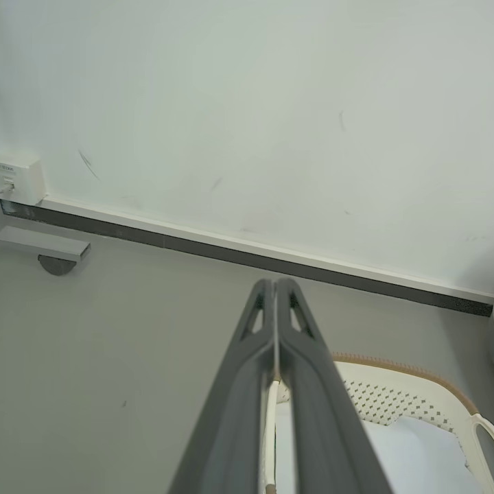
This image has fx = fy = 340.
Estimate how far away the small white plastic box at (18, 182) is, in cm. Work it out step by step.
Physical span ≈ 11.1 cm
Opposite edges: (11, 150), (23, 204)
Apparent span = √((23 − 11)² + (204 − 150)²) = 55 px
Distance from the camera = focal length × physical span ÷ apparent span = 340 × 11.1 ÷ 55 = 68.6 cm
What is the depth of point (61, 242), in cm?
63.8
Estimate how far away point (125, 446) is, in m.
0.468
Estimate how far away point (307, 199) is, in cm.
69.8
